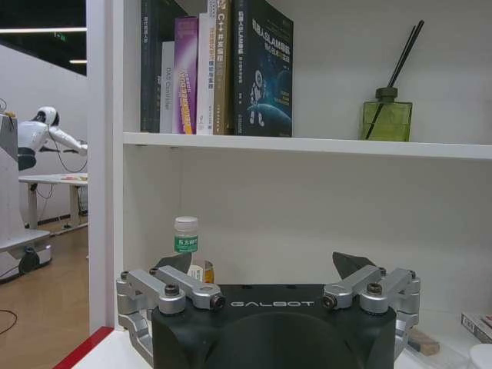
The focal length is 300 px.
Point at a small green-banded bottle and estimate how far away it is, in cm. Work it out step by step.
Location: (392, 123)
Endpoints: (363, 112), (410, 116)
Size in the image = sqrt((410 - 363)^2 + (116 - 112)^2) = 47 px
Physical size: about 8.7 cm
Distance = focal length * physical size / size in the image = 300 * 8.7 / 47 = 55.5 cm
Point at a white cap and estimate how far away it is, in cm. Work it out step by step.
Location: (183, 223)
Endpoints: (174, 224), (197, 224)
Size in the image = 197 - 174 = 23 px
Physical size: about 3.9 cm
Distance = focal length * physical size / size in the image = 300 * 3.9 / 23 = 50.9 cm
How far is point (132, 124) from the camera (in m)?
0.511
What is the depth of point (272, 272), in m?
0.707
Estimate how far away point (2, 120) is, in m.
2.260
